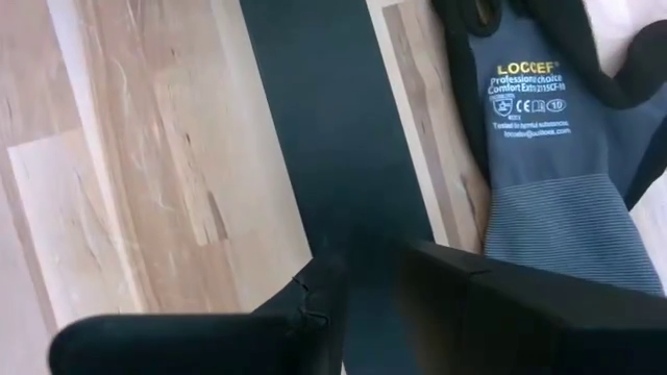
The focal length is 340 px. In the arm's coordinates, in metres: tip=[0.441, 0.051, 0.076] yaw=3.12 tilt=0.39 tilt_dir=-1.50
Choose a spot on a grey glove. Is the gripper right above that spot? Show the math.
Grey glove: pixel (551, 156)
Going straight down, the gripper lands at: (358, 230)
Gap right in the image ~ 0.100 m
Gap up in the image ~ 0.039 m
Image right, in the arm's axes = (cos(yaw), sin(yaw)) = (cos(3.12), sin(3.12)) = (-1.000, 0.022)
Image up, in the arm's axes = (-sin(yaw), cos(yaw)) = (-0.022, -1.000)
Move = gap right * image right + gap up * image up = 0.100 * (-1.000, 0.022) + 0.039 * (-0.022, -1.000) = (-0.101, -0.037) m
New position = tip + move = (0.441, 0.051) + (-0.101, -0.037) = (0.340, 0.014) m
Length of the move = sqrt((-0.101)**2 + (-0.037)**2) = 0.108 m
Lined up (within 0.02 m)? 0.108 >= 0.02, so no
